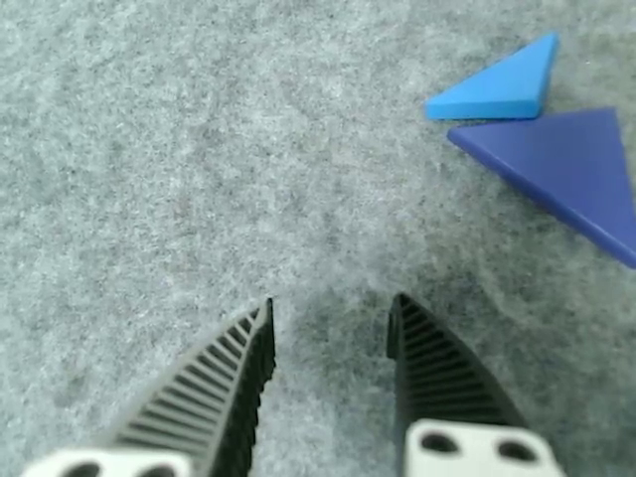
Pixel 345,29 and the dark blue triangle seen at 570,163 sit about 0.086 metres from each other.
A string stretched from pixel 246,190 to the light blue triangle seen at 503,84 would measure 0.090 metres.
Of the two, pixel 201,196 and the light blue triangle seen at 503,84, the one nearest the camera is the light blue triangle seen at 503,84.
